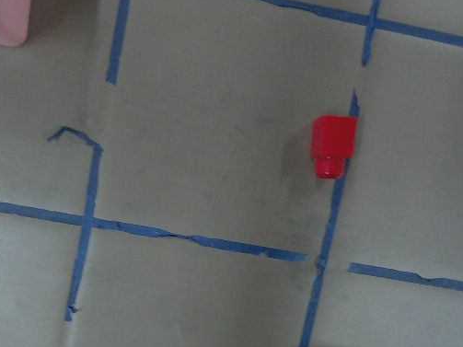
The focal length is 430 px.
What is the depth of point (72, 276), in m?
0.425
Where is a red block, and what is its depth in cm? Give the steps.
Pixel: (333, 132)
Endpoints: (330, 178), (335, 116)
Apparent span = sqrt((335 - 330)^2 + (178 - 116)^2) = 62 px
Physical span ≈ 5.6 cm
Depth = focal length * physical span / apparent span = 430 * 5.6 / 62 = 38.8 cm
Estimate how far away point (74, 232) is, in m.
0.421
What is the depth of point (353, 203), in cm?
42.9
